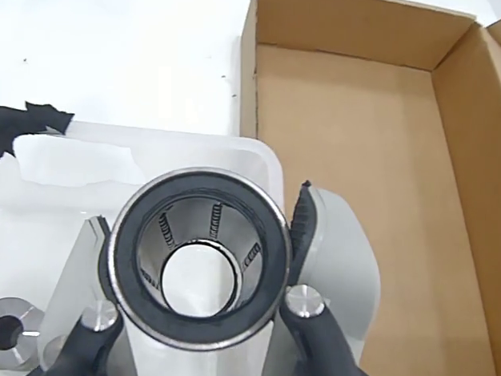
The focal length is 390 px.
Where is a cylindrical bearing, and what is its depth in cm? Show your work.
Pixel: (6, 329)
Endpoints: (0, 369), (10, 297)
Size in the image = sqrt((10 - 0)**2 + (369 - 297)**2) = 73 px
Actual size ~ 3.7 cm
Depth = focal length * actual size / size in the image = 390 * 3.7 / 73 = 19.8 cm
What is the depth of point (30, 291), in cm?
26.2
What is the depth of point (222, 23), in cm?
38.6
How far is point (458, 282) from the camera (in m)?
0.311
